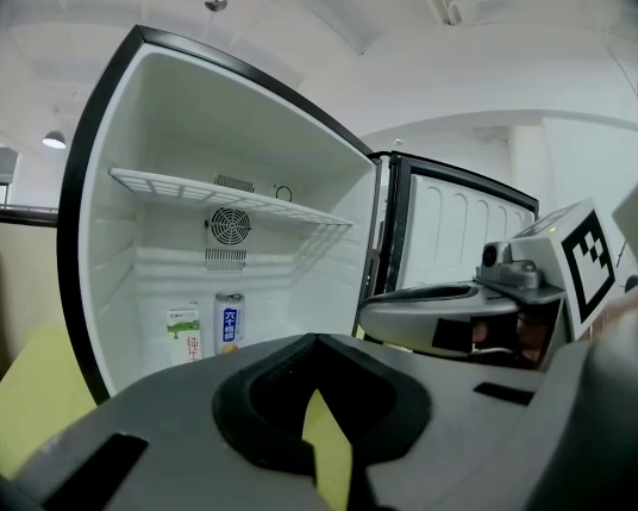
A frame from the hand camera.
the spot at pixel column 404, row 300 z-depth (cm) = 11.7
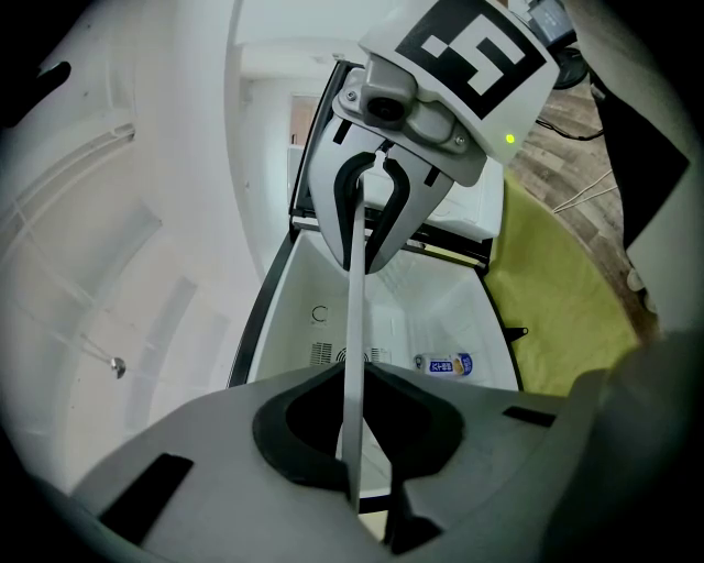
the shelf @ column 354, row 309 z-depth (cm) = 10.1
